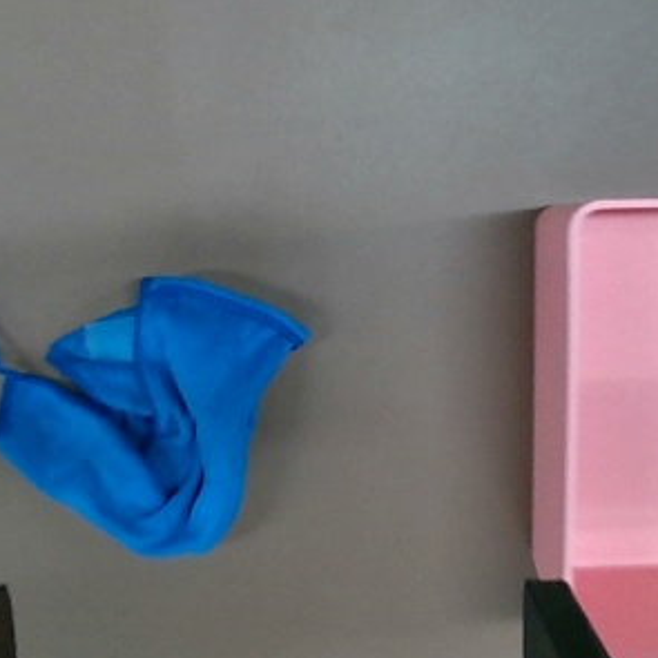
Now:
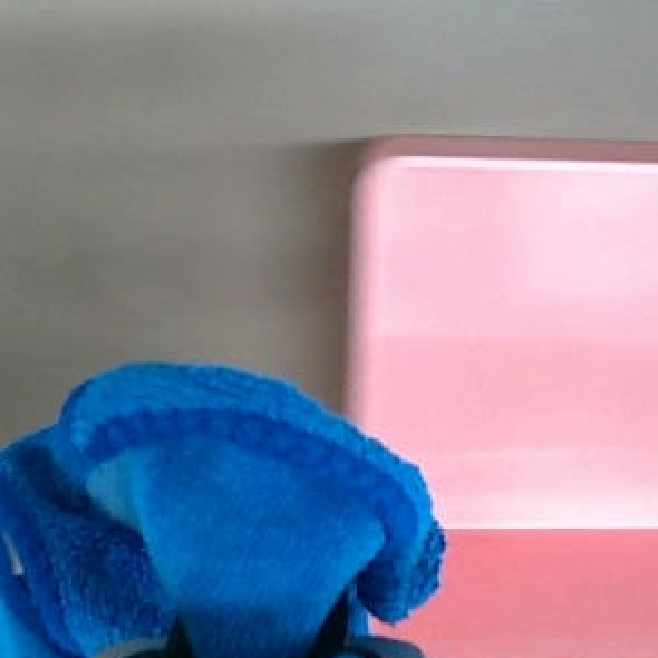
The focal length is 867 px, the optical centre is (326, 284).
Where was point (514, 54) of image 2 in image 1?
[655, 132]
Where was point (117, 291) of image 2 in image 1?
[323, 353]
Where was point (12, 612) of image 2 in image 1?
moved
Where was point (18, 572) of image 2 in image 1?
moved
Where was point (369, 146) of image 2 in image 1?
[538, 214]
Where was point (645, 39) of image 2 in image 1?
out of view
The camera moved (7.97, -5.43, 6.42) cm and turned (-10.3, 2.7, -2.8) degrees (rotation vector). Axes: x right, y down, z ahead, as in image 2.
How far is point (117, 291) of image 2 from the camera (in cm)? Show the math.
Match in image 1: (323, 353)
Lens distortion: small
With the camera's turn undone = (323, 353) rotated by (10.3, -2.7, 2.8) degrees = (282, 195)
Shift in x = 282 − 117 = 165 px
Pixels from centre = 282 − 326 = -44 px
Depth = (focal length × move right − pixels from centre × move ahead) / shift = (867 × 7.97 − (-44) × 6.42) / 165 = (6909.99 − (-282.48)) / 165 = 7192.47 / 165 = 43.6 cm
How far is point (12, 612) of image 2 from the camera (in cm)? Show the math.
Match in image 1: it moved, so can't triangulate
Depth by eye ≈ 20.0 cm
